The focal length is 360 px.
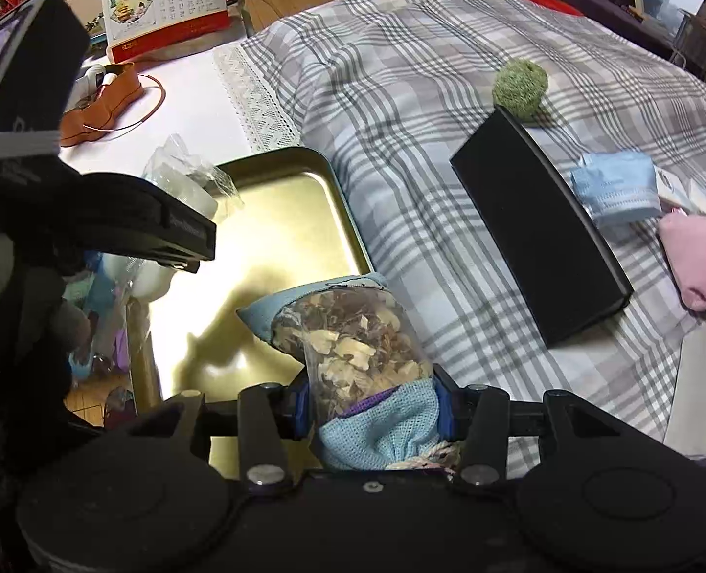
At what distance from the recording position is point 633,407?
17.5 cm

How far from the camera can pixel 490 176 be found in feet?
0.77

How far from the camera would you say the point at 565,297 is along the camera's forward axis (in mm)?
188

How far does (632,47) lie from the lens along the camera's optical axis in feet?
1.35

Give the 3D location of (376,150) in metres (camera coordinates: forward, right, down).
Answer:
(0.296, 0.019, -0.115)

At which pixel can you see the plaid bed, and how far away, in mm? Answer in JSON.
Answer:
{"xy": [464, 120], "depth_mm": 300}

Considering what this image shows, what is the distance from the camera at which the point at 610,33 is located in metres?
0.45

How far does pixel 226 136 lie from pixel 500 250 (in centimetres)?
36.0

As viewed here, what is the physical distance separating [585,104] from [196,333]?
45.7 centimetres

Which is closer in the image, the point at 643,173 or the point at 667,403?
the point at 667,403

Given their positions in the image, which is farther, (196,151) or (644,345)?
(196,151)

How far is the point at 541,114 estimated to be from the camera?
0.32 m

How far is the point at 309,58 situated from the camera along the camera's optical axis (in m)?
0.39

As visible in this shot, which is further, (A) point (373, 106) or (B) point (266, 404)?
(A) point (373, 106)

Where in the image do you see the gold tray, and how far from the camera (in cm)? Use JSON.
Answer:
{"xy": [287, 232], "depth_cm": 31.4}

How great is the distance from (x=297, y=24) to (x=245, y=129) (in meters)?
0.21

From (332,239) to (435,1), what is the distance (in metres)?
0.44

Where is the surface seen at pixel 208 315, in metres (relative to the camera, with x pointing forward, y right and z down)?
(0.282, -0.118, 0.023)

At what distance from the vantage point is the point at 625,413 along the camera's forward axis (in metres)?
0.18
